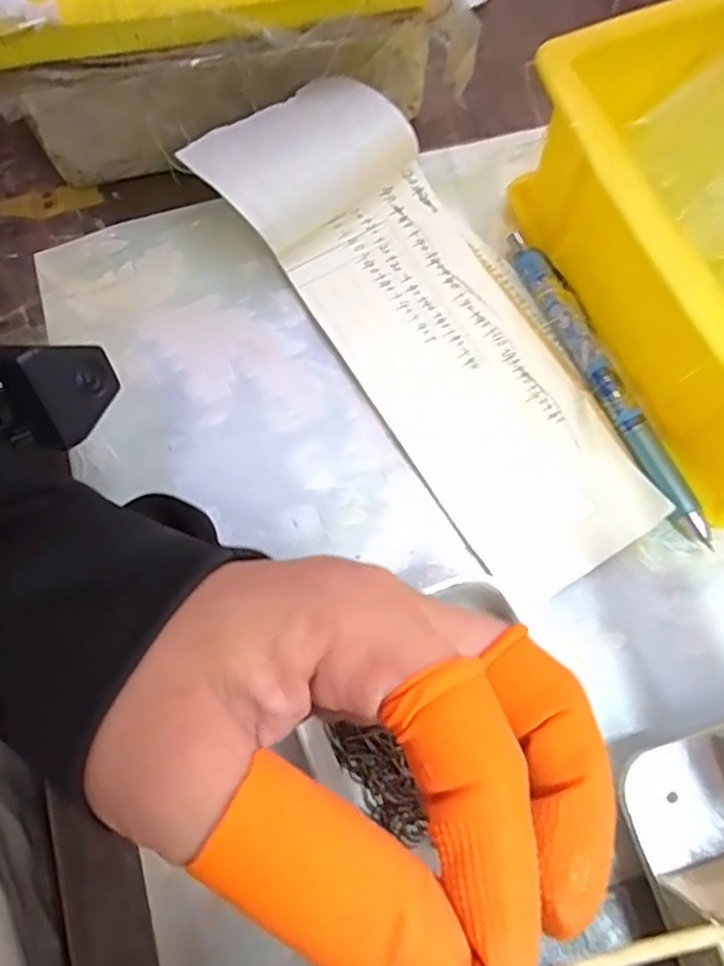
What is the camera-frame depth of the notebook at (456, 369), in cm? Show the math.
Edges: (261, 109), (600, 565)
Physical size parallel to the image plane ≈ 21.7 cm
Size in pixels = √((600 − 261)² + (565 − 109)²) = 568 px
Focal length ≈ 680 px
Distance from the camera = focal length × physical size ÷ size in pixels = 680 × 21.7 ÷ 568 = 26.0 cm
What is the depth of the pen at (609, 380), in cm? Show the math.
Edges: (514, 231), (707, 547)
Physical size parallel to the image plane ≈ 14.7 cm
Size in pixels = √((707 − 514)² + (547 − 231)²) = 370 px
Distance from the camera = focal length × physical size ÷ size in pixels = 680 × 14.7 ÷ 370 = 27.0 cm
